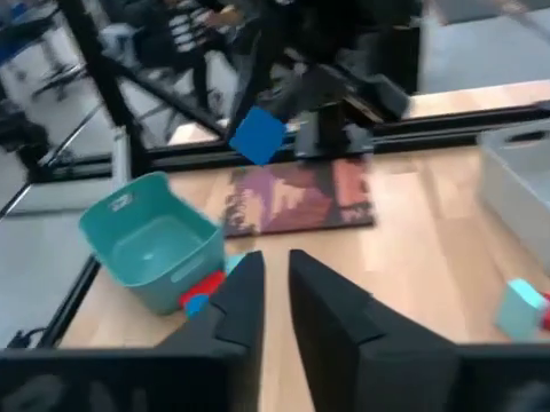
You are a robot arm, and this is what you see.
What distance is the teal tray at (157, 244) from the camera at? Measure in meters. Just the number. 0.557
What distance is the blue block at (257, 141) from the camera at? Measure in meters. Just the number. 0.239
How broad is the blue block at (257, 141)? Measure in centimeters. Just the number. 3.0
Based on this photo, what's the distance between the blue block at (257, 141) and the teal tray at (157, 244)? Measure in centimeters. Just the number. 36.1
